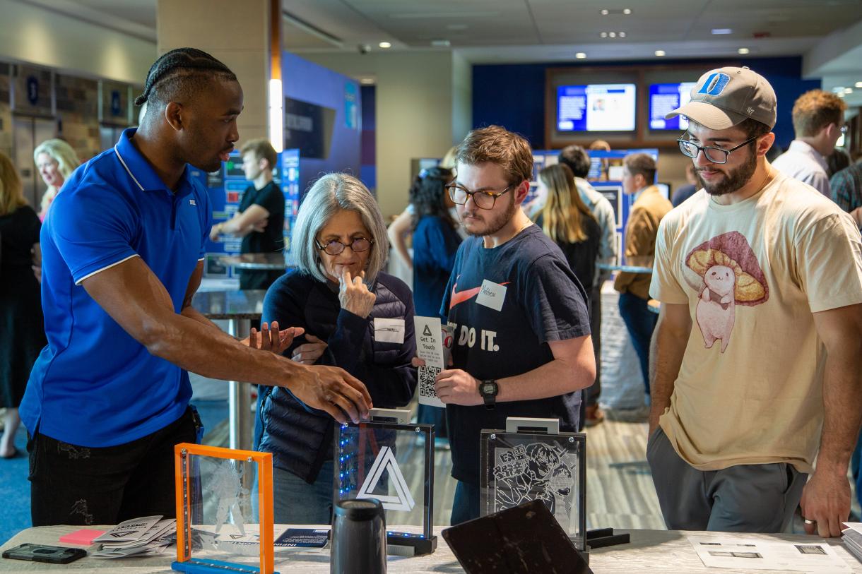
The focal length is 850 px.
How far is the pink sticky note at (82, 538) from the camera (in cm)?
161.0
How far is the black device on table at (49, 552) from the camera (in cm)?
152.4
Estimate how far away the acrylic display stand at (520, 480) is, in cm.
147.6
